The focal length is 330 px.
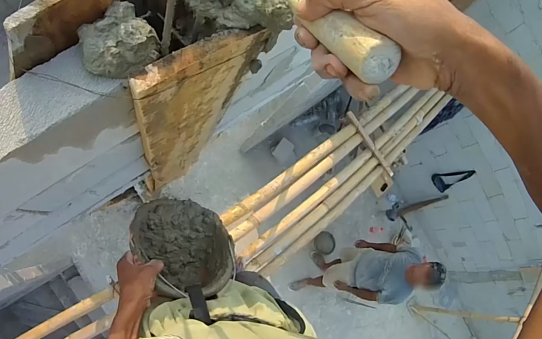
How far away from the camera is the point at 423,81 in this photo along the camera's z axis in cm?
20.0

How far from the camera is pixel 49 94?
0.271 metres

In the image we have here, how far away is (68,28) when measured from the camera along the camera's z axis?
264 millimetres

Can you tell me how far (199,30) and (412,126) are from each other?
6.322 ft

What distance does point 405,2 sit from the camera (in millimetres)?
157

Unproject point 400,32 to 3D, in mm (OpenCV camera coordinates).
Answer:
(75, -75, 165)

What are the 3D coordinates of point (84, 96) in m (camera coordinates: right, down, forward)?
(-0.186, -0.069, 0.285)

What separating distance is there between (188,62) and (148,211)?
459 millimetres

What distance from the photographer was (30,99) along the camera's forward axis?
0.262m

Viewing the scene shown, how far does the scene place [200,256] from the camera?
0.764 m

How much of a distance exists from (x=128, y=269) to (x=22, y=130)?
344 millimetres

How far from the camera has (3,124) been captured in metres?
0.248

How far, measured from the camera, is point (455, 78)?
18.1 cm

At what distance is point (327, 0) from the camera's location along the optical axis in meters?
0.188

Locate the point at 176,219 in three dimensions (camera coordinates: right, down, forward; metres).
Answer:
(-0.213, 0.118, 0.729)
